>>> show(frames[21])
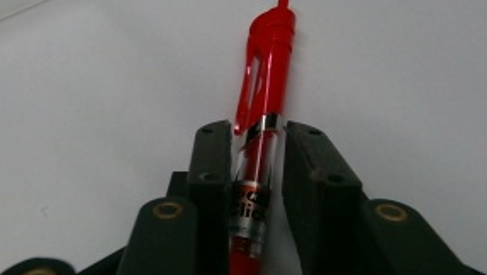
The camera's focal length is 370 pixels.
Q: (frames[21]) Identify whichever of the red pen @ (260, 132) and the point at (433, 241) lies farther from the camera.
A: The red pen @ (260, 132)
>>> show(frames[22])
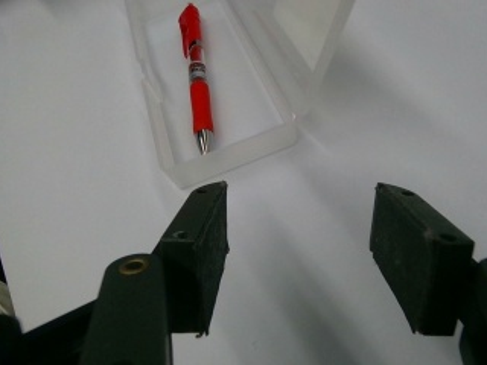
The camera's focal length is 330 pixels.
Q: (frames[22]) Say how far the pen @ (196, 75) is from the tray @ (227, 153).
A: 6.9 cm
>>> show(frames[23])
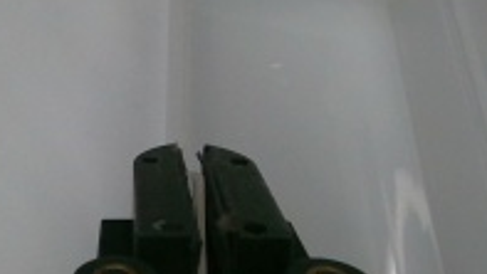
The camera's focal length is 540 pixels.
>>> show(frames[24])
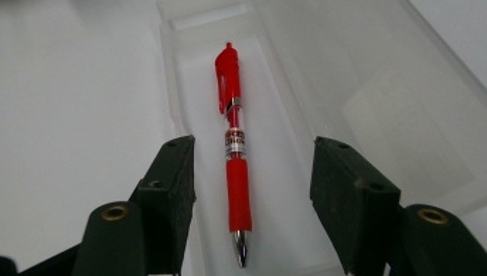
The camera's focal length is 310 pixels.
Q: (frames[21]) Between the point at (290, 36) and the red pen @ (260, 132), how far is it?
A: 5.1 cm
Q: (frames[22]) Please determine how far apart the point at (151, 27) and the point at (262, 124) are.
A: 14.4 cm
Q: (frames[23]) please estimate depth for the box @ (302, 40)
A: 14.0 cm
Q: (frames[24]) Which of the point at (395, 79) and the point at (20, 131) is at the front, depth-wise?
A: The point at (395, 79)
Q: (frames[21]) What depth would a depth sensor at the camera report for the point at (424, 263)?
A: 5.4 cm
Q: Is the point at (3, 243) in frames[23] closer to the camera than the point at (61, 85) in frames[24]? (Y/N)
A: Y
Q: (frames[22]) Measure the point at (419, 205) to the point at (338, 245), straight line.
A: 6.9 cm
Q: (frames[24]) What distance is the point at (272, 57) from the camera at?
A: 22.0 cm
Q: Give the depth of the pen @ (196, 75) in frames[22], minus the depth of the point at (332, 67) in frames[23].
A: 7.2 cm
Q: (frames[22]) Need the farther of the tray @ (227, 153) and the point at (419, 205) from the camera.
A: The tray @ (227, 153)
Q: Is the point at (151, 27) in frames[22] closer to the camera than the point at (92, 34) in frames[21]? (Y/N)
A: N
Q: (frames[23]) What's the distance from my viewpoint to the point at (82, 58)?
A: 15.1 cm
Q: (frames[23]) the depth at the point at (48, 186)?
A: 13.0 cm
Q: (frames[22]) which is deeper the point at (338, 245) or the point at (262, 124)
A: The point at (262, 124)
